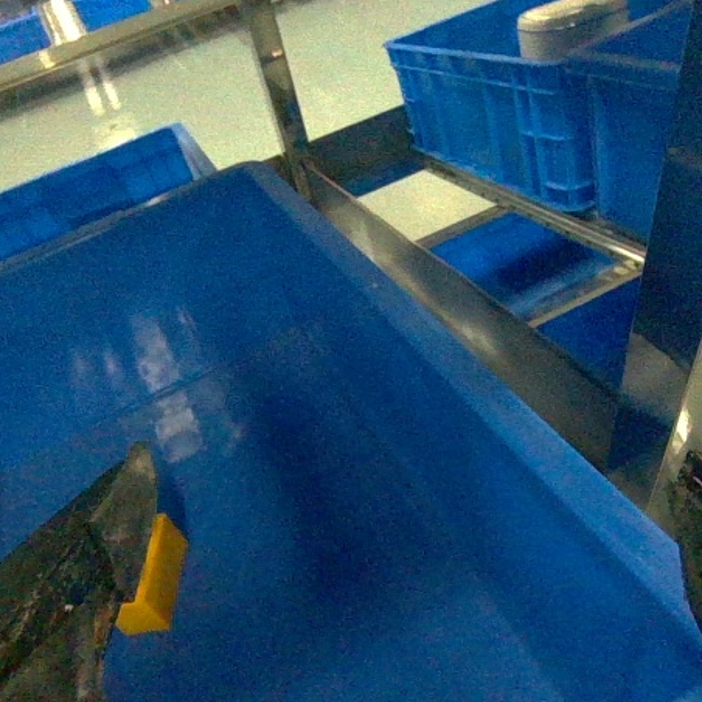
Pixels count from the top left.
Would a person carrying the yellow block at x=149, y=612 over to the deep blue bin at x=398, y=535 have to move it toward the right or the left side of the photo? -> right
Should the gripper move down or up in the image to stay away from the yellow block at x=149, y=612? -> up
